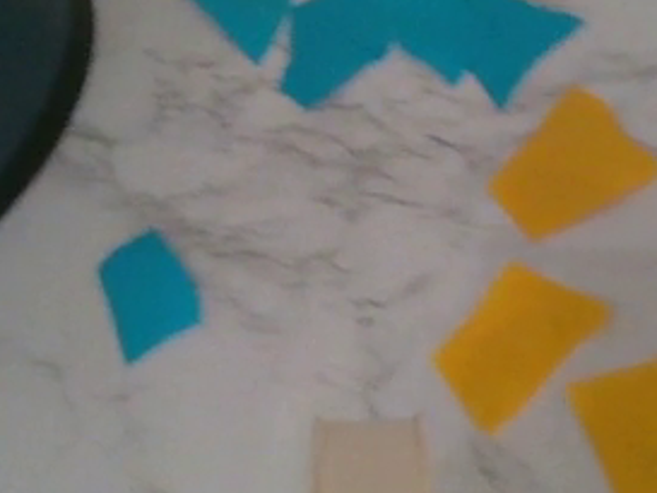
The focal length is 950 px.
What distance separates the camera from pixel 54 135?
46.0 centimetres

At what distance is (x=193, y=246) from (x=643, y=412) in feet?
0.63

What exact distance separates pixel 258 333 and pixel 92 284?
90 mm

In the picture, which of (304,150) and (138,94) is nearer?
(304,150)

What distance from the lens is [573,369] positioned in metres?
0.30

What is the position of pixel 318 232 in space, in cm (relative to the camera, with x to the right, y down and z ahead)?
(-0.3, -0.6, 36.7)

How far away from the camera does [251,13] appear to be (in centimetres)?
44.5

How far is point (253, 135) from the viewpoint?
406mm

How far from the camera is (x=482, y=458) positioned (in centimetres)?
29.7

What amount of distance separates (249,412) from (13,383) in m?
0.12

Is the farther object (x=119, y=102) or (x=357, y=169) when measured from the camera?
(x=119, y=102)

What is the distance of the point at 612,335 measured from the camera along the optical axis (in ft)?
0.97

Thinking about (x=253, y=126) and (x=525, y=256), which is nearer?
(x=525, y=256)

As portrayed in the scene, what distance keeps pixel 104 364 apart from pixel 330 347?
3.96 inches

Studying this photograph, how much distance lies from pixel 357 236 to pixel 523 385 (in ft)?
0.30

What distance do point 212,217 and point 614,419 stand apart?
0.610ft

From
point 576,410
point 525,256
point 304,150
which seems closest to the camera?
point 576,410

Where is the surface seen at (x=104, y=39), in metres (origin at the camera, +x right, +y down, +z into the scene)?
(-0.114, -0.106, 0.486)

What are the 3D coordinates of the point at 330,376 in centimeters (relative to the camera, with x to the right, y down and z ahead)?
(0.1, 4.5, 33.4)

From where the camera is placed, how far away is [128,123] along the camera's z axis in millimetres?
446

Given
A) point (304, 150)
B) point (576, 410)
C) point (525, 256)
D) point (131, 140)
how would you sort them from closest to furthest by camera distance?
point (576, 410) → point (525, 256) → point (304, 150) → point (131, 140)

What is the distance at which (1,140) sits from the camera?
441mm

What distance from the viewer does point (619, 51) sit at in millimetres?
343
